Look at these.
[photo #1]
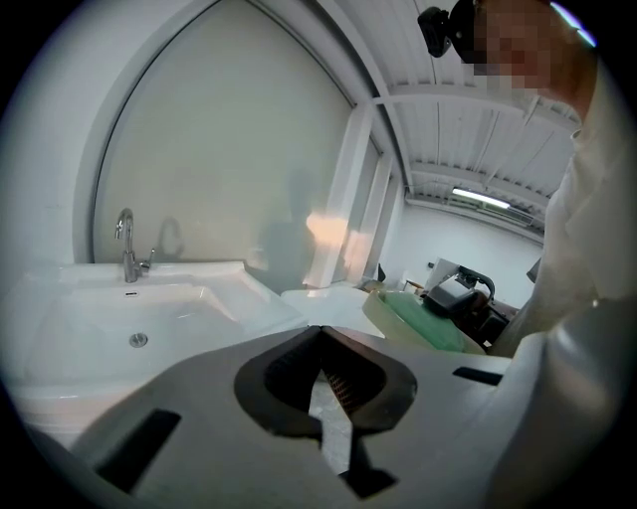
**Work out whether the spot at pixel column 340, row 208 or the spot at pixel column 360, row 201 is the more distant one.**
The spot at pixel column 360, row 201

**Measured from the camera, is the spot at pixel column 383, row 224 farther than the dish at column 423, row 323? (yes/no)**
Yes

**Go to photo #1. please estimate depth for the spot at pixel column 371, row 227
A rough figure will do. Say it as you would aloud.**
Two hundred twelve centimetres

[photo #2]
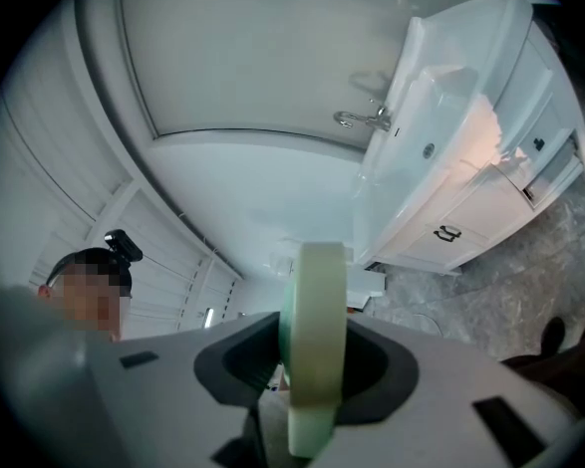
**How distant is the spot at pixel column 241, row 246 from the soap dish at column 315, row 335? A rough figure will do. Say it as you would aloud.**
Two hundred forty-five centimetres

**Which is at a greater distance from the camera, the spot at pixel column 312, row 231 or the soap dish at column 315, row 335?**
The spot at pixel column 312, row 231

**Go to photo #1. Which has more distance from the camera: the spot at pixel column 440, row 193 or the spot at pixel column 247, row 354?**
The spot at pixel column 440, row 193

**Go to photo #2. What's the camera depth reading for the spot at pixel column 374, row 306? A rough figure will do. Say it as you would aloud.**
One hundred seventy-four centimetres

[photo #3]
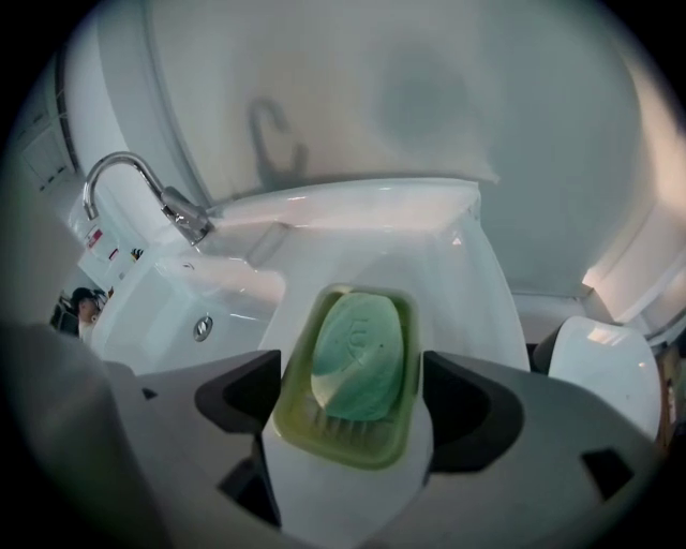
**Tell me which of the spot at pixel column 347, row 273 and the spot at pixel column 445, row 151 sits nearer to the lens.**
The spot at pixel column 347, row 273

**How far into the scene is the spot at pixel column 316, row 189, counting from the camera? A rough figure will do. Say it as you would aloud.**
Twenty-two centimetres

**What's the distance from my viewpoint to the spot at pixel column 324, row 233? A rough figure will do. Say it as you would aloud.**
Twenty-three centimetres

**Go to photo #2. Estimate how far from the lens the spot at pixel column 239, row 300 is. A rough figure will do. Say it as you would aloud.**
Four hundred twenty-six centimetres

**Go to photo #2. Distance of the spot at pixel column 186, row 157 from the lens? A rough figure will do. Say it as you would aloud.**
One hundred centimetres

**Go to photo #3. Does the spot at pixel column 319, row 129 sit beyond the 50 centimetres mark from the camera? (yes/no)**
No

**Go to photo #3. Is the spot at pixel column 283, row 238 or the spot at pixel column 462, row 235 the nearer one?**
The spot at pixel column 462, row 235

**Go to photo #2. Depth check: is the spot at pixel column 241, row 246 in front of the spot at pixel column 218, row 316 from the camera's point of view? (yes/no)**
Yes

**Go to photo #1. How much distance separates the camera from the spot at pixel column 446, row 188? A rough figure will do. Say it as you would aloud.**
Two hundred fifty-four centimetres

